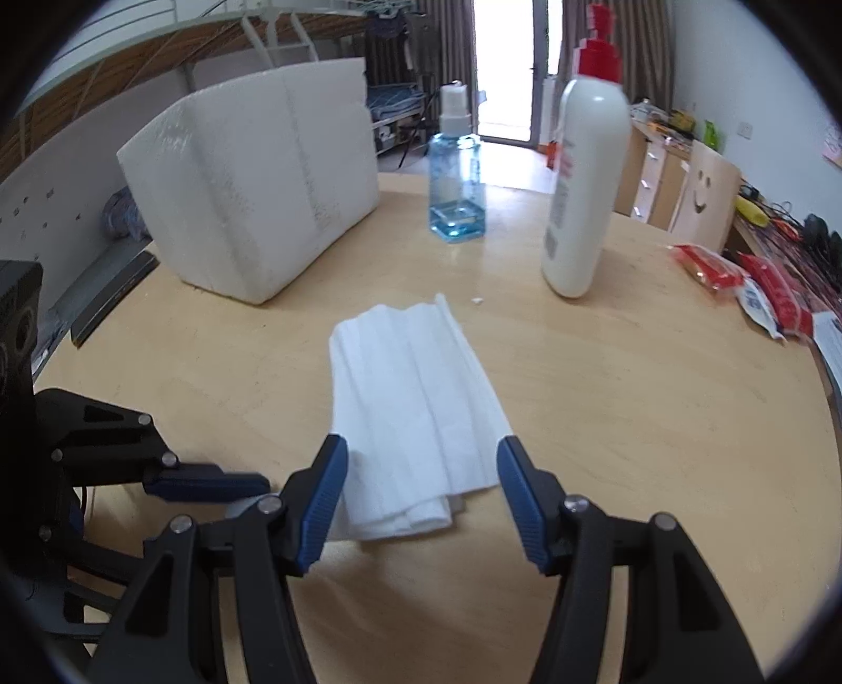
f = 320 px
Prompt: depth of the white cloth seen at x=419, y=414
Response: Approximately 5.4 inches

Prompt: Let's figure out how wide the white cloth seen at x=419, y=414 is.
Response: Approximately 3.1 inches

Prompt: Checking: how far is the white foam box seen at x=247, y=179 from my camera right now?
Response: Approximately 6.0 inches

